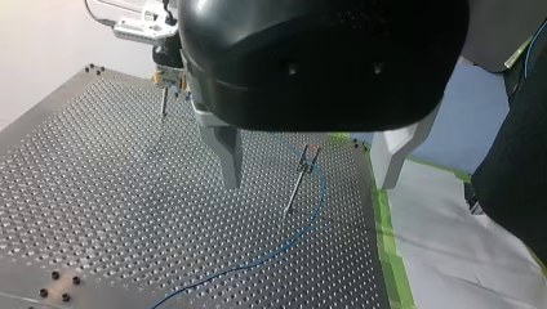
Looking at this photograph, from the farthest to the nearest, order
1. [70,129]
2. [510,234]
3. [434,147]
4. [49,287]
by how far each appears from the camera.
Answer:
[434,147] > [510,234] > [70,129] > [49,287]

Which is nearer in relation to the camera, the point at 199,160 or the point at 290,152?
the point at 199,160

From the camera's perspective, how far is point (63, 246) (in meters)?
0.61

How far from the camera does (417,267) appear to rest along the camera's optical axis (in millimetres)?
798

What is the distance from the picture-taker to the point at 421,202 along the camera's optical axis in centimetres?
100.5

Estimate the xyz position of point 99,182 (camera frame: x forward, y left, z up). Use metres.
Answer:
(0.737, 0.334, -0.029)

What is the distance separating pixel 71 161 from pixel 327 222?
20.56 inches

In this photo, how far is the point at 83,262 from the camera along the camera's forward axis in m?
0.59

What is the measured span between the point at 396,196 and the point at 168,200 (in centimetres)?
55.8

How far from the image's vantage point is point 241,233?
0.73 m

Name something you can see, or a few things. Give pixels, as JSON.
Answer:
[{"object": "thin post", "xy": [296, 187]}]

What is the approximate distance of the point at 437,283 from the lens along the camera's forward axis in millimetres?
776

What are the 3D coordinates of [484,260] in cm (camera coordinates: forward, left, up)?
(88.9, -46.6, -21.3)

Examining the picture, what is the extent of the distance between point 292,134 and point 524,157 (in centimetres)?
58.3

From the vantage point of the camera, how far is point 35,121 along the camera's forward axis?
826 millimetres

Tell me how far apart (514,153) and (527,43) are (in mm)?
599

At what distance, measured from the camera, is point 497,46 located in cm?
142.5

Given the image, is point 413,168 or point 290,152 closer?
point 290,152
